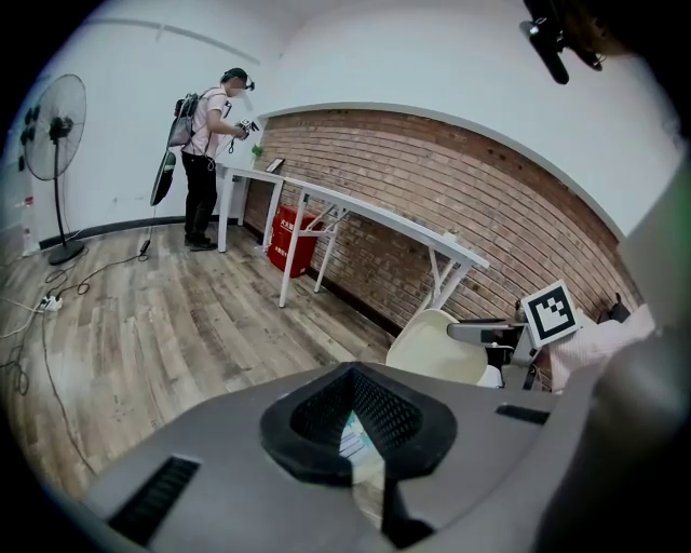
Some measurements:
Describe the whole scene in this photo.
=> A room with a wood-look floor has white walls and a section of brick, with long white tables along the brickwork. A person wearing a cap and a backpack stands near the far end, and a tall fan stands on the left with cables on the floor. A pale chair and a square black-and-white marker are on the right.
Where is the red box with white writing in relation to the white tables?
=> Under the white tables
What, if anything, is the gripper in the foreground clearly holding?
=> The gripper isn't clearly holding anything.
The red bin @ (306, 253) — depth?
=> about 130.7 cm
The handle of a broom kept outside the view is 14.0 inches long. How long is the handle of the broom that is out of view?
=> The broom's handle is 14.0 inches long.
